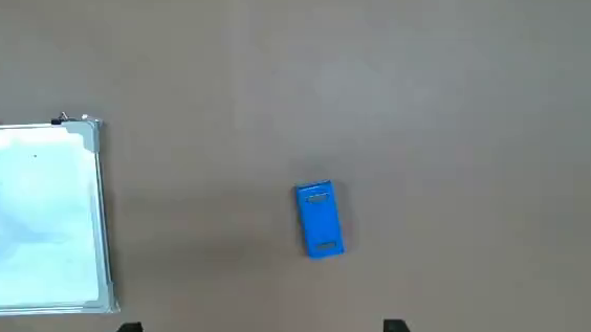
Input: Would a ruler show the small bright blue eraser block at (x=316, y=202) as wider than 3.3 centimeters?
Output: yes
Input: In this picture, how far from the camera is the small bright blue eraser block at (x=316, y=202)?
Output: 23.0 inches
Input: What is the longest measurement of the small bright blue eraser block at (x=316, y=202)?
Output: 4.3 inches
